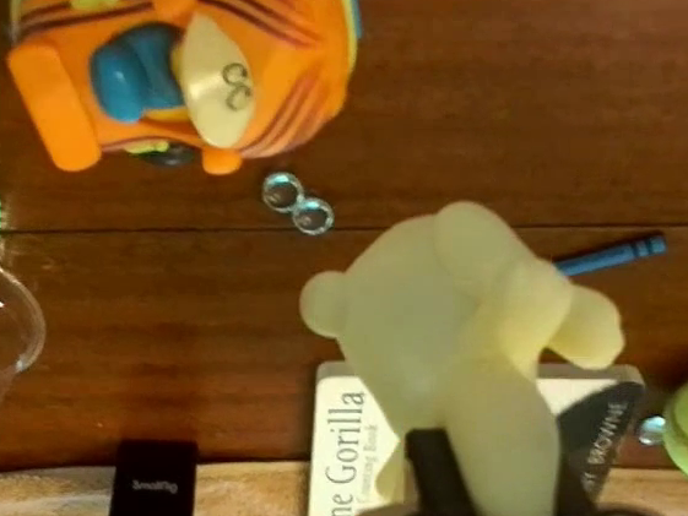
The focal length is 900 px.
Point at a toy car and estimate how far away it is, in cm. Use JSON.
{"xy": [187, 37], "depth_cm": 28.7}
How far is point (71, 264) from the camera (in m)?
0.436
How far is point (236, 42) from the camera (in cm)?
29.2
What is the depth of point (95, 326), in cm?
46.6
